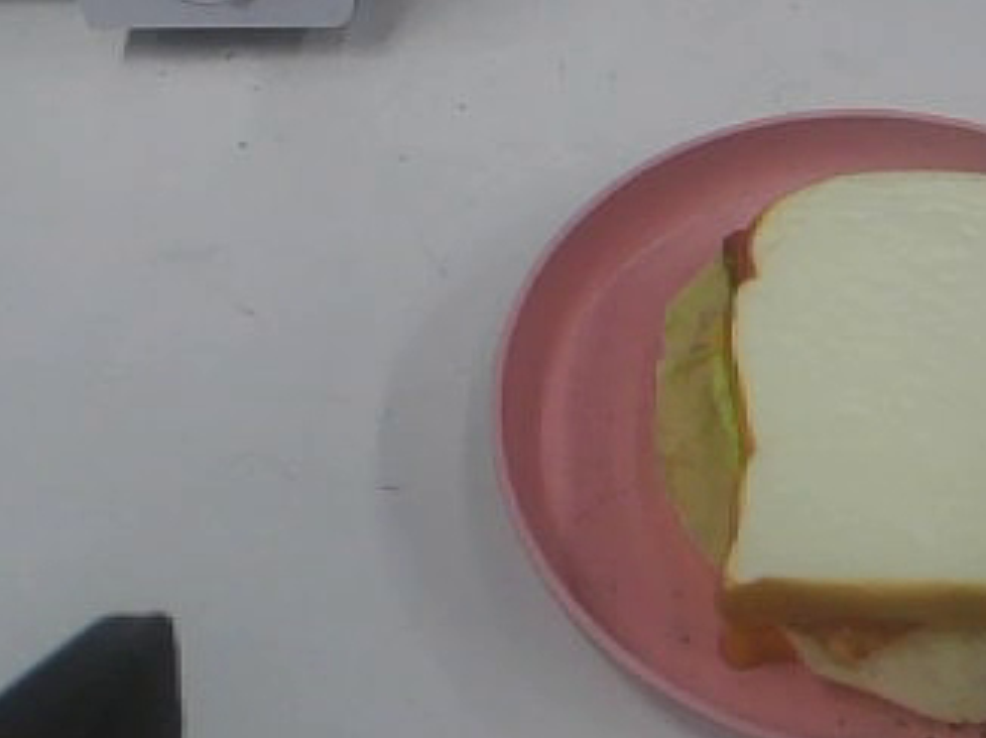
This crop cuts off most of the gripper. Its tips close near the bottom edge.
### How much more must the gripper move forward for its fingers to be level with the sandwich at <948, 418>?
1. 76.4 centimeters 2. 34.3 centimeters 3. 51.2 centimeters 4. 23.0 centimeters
4

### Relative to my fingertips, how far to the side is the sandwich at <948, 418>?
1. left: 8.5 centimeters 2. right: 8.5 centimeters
2

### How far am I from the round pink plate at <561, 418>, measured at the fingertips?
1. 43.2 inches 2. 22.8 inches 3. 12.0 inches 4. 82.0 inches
3

